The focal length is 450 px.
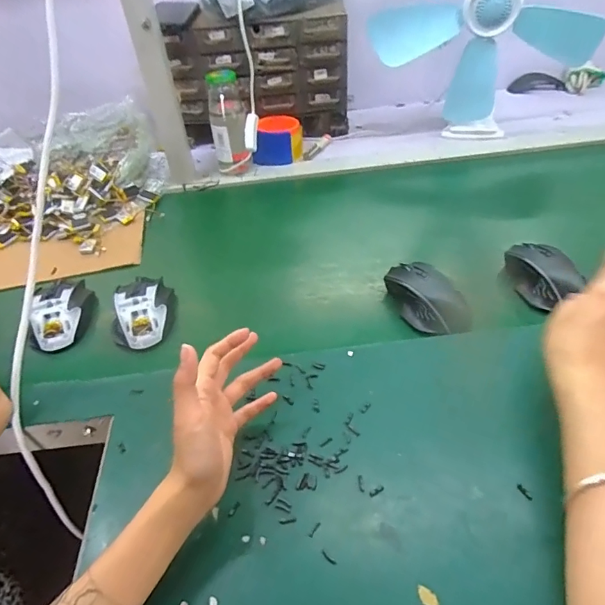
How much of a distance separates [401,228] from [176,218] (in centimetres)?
43.6

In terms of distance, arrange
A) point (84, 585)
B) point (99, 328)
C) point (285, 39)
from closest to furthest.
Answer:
point (84, 585), point (99, 328), point (285, 39)

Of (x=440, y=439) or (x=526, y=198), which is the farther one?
(x=526, y=198)

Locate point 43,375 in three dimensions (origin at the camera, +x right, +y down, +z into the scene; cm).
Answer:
(-30.5, 8.6, 52.7)

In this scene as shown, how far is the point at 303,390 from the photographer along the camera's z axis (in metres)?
0.472

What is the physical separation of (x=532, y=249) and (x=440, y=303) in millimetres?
153

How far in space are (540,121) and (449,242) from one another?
299 mm

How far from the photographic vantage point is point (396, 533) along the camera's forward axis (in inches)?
14.40

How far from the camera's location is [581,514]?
327 millimetres

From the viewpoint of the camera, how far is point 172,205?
0.769 m

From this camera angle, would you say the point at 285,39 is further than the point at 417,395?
Yes

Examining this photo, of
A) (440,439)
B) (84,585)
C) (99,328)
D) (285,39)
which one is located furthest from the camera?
(285,39)

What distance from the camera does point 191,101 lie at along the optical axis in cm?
82.1

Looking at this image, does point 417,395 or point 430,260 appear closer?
point 417,395

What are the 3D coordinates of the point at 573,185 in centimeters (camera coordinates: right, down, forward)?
(50.6, -22.0, 84.4)

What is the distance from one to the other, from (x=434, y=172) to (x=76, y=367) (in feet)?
2.263

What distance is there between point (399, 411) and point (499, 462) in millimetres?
94

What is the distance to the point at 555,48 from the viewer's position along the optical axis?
2.376ft

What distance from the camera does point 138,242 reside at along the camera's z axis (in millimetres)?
687

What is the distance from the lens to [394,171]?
0.861 metres

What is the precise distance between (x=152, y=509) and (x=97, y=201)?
1.810 feet

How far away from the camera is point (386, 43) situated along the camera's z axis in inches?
30.08

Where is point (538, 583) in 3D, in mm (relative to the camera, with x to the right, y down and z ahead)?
(172, 205, 336)
